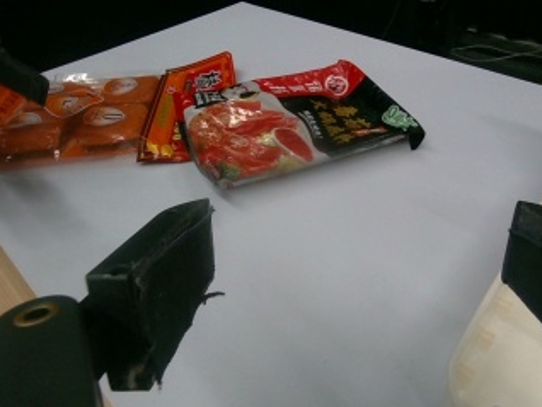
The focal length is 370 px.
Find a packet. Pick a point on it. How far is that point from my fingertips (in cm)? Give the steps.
Where the fingertips would meet: at (350, 225), depth: about 11.2 cm
Packet: at (270, 126), depth: about 33.3 cm
Ahead = object depth - fingertip depth = 33.3 - 11.2 = 22.1 cm
Right of the fingertips: about -5.5 cm
Down from the fingertips: about -7.6 cm
Straight-line distance = sqrt(ahead^2 + right^2 + down^2) = sqrt(22.1^2 + (-5.5)^2 + (-7.6)^2) = 24.0 cm
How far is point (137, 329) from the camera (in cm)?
6.3
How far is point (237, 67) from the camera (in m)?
0.487
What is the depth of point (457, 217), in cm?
28.8
